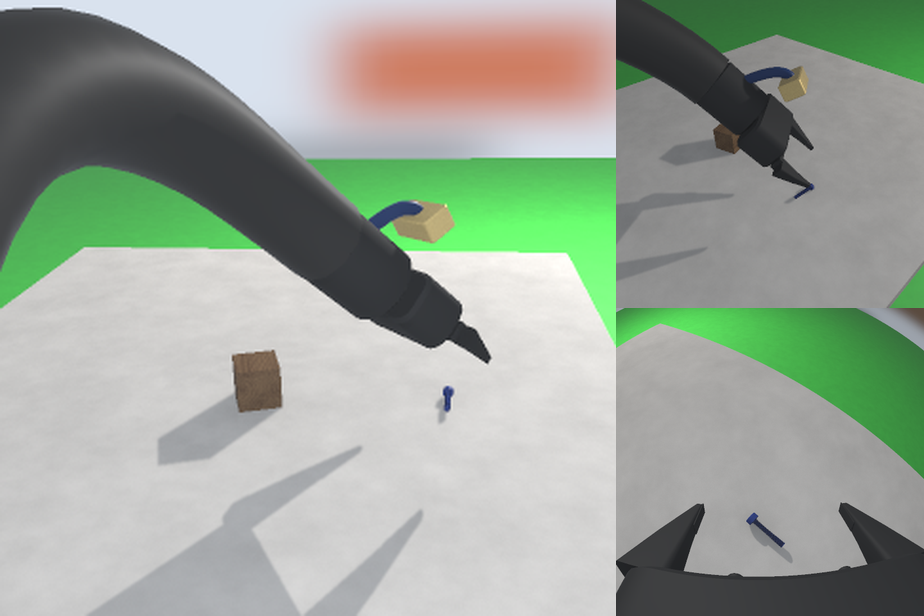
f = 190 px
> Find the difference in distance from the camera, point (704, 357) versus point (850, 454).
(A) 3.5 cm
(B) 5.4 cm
(B) 5.4 cm
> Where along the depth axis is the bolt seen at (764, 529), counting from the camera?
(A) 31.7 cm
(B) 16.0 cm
(B) 16.0 cm
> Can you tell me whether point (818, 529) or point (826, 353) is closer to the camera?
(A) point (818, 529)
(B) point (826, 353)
(A) point (818, 529)
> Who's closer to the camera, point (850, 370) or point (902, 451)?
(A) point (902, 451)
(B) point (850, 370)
(A) point (902, 451)
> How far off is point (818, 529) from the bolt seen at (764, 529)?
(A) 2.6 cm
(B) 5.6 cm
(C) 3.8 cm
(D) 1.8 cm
(B) 5.6 cm
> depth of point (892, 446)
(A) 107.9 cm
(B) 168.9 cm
(A) 107.9 cm
